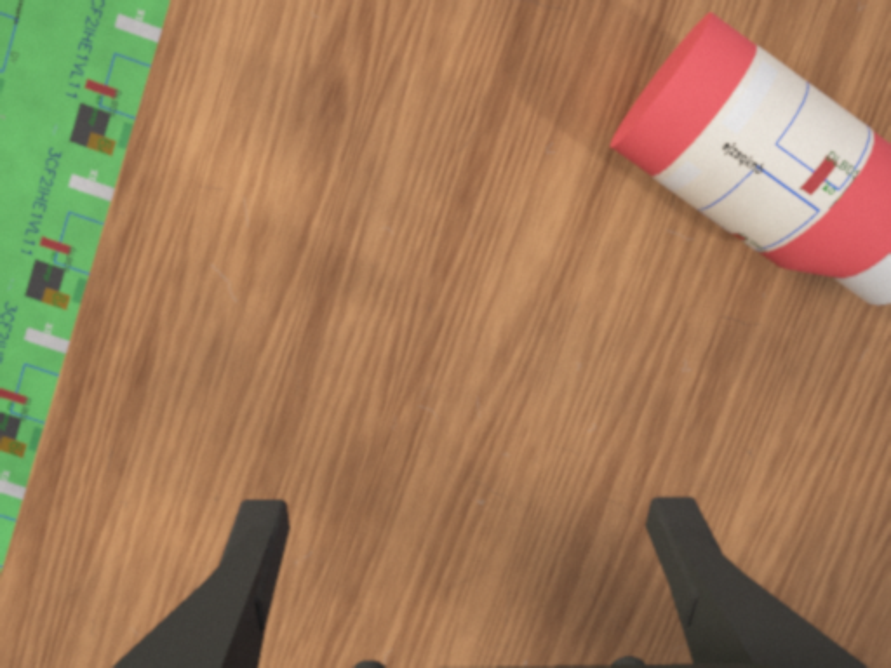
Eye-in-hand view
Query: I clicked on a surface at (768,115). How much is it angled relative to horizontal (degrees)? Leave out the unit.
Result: 1
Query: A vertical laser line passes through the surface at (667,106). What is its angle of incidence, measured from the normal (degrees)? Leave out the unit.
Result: 32
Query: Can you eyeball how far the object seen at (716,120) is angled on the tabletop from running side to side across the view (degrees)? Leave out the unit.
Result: 34
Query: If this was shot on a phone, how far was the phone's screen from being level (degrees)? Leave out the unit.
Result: 5
